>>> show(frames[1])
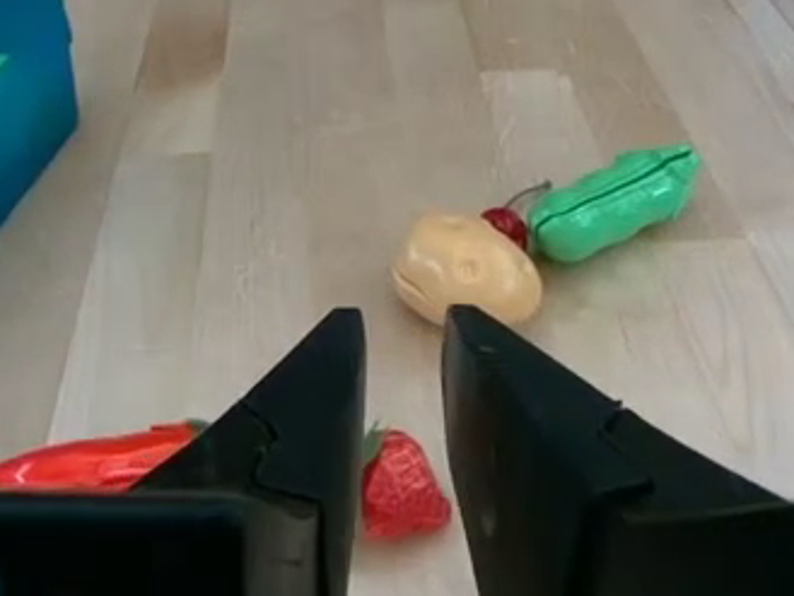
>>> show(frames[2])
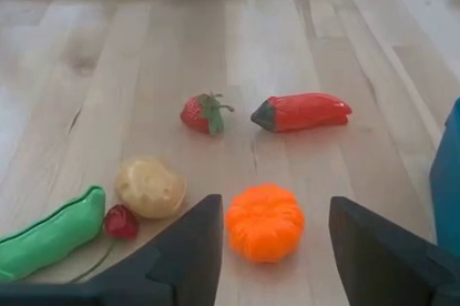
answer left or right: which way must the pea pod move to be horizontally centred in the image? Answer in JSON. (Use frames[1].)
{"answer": "left"}
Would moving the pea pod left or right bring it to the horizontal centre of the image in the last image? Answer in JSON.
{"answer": "right"}
